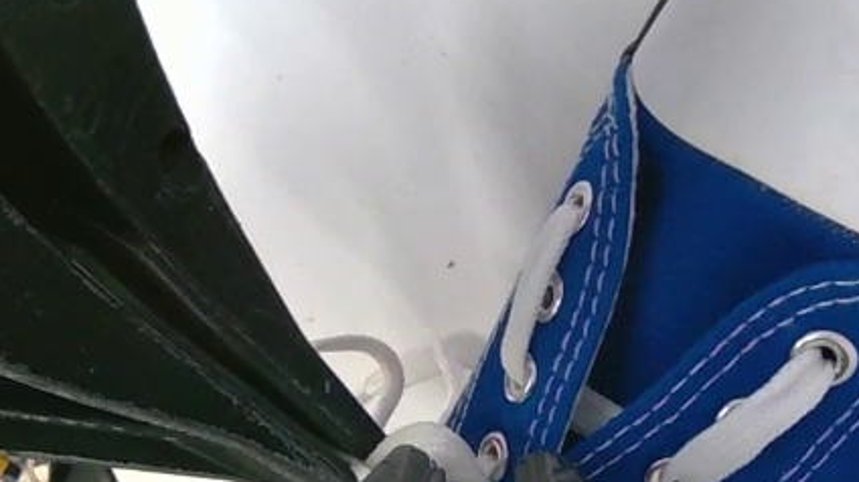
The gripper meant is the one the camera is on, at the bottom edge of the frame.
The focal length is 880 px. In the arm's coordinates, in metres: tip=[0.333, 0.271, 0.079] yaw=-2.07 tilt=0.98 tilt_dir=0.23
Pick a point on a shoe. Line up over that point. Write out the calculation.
Shoe: pixel (793, 320)
Where the gripper would land: (477, 463)
Offset right in the picture ≈ 0.041 m
Offset up in the picture ≈ 0.027 m
Picture right, in the arm's axes = (cos(yaw), sin(yaw)) = (cos(-2.07), sin(-2.07)) = (-0.479, -0.878)
Picture up, in the arm's axes = (-sin(yaw), cos(yaw)) = (0.878, -0.479)
Move = offset right * picture right + offset up * picture up = 0.041 * (-0.479, -0.878) + 0.027 * (0.878, -0.479) = (0.004, -0.049) m
New position = tip + move = (0.333, 0.271) + (0.004, -0.049) = (0.337, 0.222) m
Distance to move = sqrt(0.004^2 + (-0.049)^2) = 0.049 m
Lined up already (within 0.02 m)? 0.049 >= 0.02, so no
